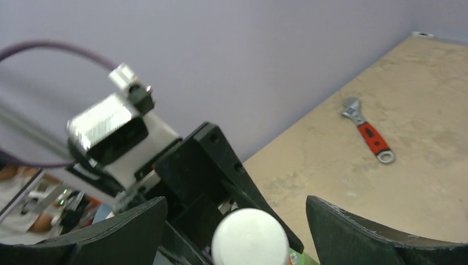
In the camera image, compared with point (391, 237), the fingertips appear higher.
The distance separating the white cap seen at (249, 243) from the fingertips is 2.9 centimetres.
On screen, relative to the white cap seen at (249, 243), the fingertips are higher.
